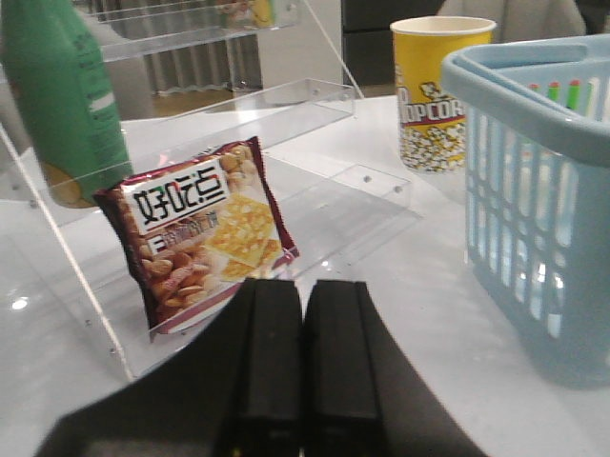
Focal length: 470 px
(1) Compute the depth of the point at (453, 205) in camera coordinates. A rough figure will do.
Solution: about 21 inches
(2) Calculate the distance from the point at (544, 59) to the point at (361, 417). A rough figure will do.
Solution: about 16 inches
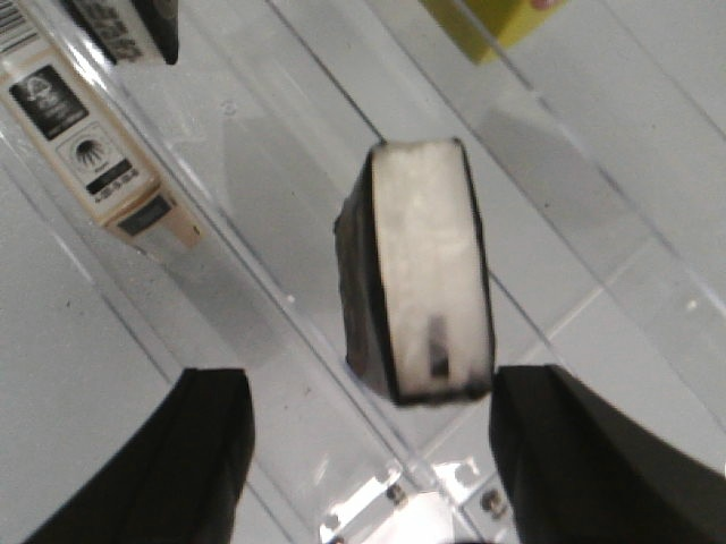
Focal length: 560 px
(3) Compute the depth of the point at (192, 355) in camera coordinates. A rough figure will do.
Solution: about 10 inches
(4) Calculate the distance from the point at (681, 442) to the point at (33, 54). A rough figure will do.
Solution: about 13 inches
